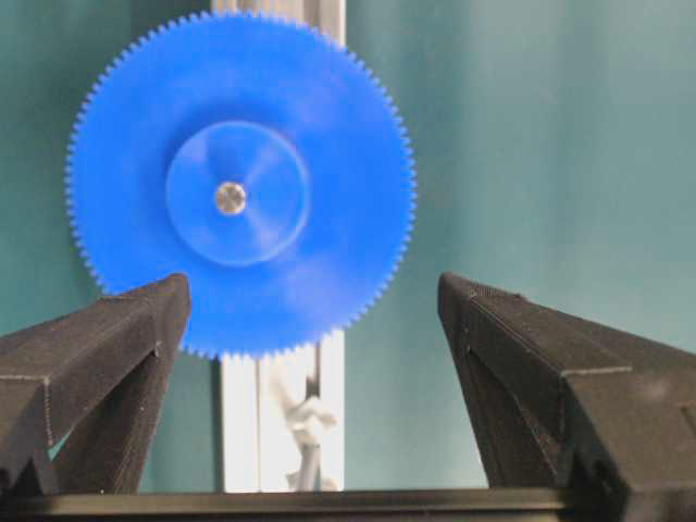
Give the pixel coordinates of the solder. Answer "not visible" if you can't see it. not visible
The gear at (238, 185) to point (116, 181), how far? Answer "not visible" if you can't see it. 2.1 inches
Point (42, 435) or point (199, 121): which one is farther away from the camera? Point (199, 121)
